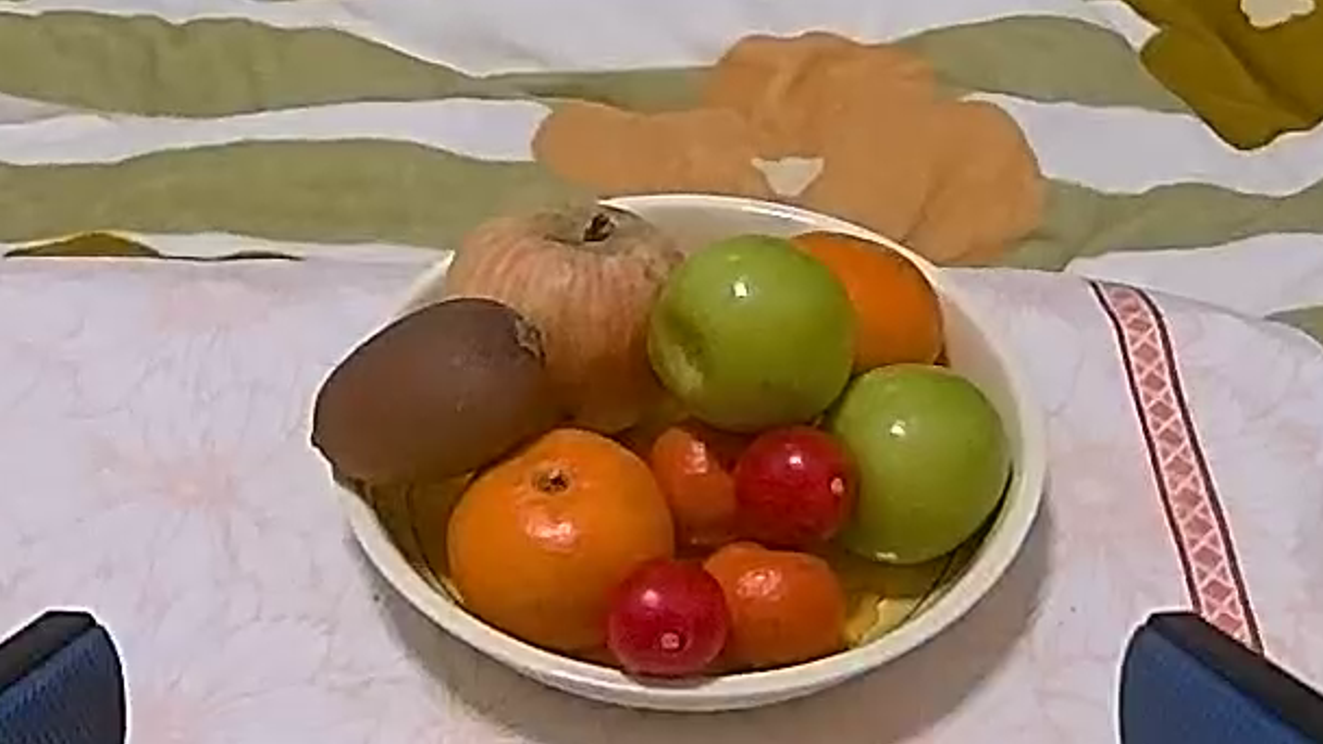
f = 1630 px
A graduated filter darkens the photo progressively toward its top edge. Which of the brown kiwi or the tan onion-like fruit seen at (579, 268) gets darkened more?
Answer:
the tan onion-like fruit
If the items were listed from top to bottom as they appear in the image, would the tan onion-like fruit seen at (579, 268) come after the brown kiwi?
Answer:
no
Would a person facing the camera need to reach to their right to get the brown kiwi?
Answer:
yes
